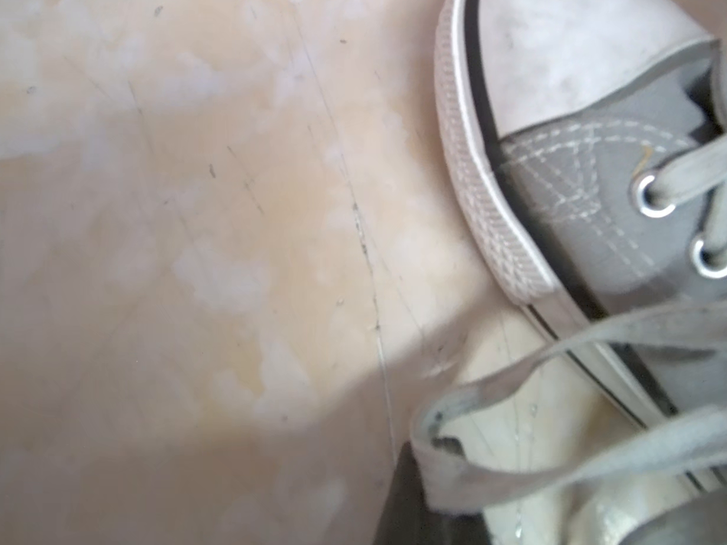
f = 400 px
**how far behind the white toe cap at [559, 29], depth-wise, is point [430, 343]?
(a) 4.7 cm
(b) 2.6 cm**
b

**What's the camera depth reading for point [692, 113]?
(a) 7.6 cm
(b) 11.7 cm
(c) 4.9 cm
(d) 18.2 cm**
a

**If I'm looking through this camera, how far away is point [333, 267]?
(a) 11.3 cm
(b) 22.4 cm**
a

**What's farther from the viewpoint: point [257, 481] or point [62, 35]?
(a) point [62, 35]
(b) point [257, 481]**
a

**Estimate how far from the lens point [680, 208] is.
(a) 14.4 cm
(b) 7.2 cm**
b

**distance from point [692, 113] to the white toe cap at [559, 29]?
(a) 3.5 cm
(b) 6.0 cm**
a

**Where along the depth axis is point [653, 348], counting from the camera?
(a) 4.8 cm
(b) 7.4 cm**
b

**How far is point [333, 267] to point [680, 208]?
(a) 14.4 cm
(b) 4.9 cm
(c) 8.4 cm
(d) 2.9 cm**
c

